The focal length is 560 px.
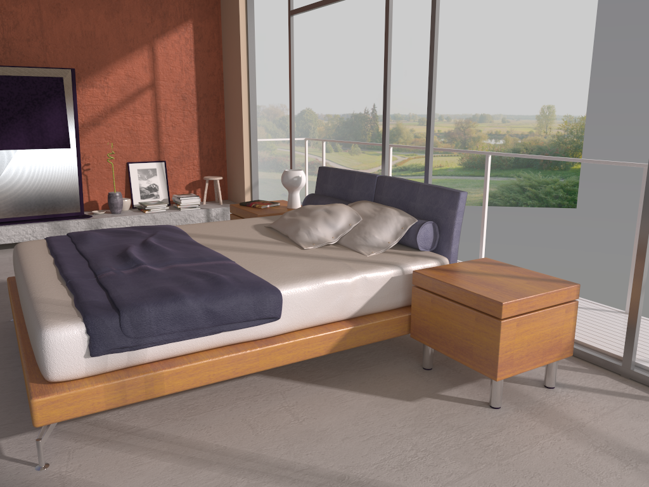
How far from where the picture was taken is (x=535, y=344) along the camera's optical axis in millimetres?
2714

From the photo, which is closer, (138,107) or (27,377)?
(27,377)

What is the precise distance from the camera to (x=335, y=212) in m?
3.72

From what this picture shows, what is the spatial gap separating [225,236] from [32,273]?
127 cm

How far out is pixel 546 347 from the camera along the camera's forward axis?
9.08 feet

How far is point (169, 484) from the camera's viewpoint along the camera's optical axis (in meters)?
2.17

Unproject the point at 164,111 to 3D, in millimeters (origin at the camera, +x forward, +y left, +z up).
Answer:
(6854, 1952, 1604)

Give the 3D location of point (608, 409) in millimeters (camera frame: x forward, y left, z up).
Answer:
(2725, -1375, -803)

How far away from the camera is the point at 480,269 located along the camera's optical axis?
3081mm

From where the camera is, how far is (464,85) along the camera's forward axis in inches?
877

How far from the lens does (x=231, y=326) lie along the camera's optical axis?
262cm

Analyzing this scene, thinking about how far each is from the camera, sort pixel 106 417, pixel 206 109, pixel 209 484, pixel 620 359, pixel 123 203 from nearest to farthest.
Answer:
pixel 209 484, pixel 106 417, pixel 620 359, pixel 123 203, pixel 206 109

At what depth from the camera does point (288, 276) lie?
2.93 m

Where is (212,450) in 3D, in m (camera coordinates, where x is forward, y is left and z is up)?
(2.39, 0.48, -0.88)

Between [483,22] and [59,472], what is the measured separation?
22.7m

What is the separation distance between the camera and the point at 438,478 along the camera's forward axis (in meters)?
2.21

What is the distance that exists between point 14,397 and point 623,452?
2861 mm

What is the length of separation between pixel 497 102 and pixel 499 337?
21.4 metres

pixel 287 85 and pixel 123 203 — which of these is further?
pixel 287 85

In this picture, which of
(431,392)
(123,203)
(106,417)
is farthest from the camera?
(123,203)

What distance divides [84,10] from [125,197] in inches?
83.3

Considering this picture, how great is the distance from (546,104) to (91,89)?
19618 mm

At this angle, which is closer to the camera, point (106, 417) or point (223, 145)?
point (106, 417)
